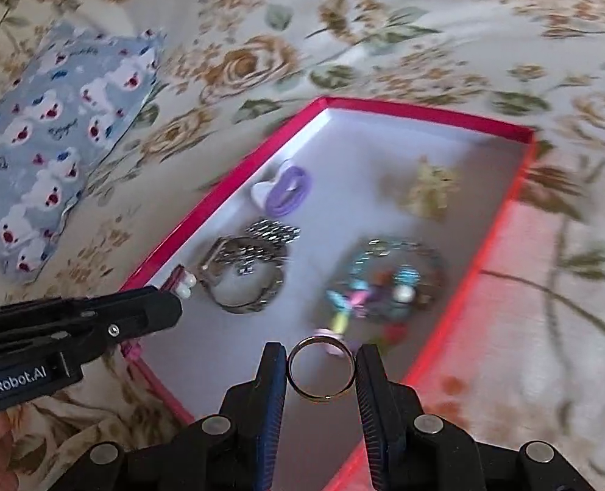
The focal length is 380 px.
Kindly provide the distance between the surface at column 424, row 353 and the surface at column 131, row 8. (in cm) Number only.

83

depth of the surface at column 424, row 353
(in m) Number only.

0.15

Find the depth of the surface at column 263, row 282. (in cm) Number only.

25

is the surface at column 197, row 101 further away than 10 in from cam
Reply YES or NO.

YES

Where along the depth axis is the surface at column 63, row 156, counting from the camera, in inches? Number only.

20

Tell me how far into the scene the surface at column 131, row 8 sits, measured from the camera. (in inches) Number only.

24

